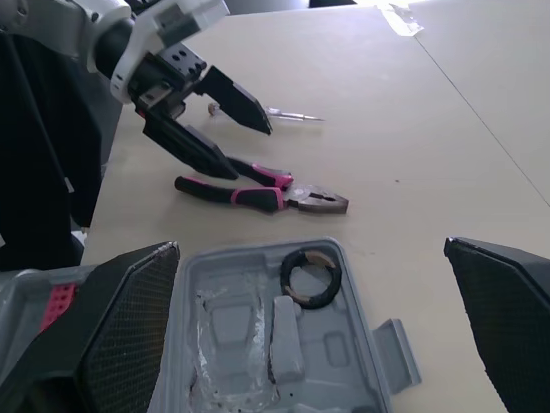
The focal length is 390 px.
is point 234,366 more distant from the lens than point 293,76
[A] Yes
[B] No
B

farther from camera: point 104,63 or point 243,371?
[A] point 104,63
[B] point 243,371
A

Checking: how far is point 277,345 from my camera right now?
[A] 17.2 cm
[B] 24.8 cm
B

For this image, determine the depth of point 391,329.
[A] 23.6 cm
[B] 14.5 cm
A

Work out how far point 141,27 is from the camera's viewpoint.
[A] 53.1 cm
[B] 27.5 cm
B

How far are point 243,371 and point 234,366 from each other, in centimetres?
0.7 cm

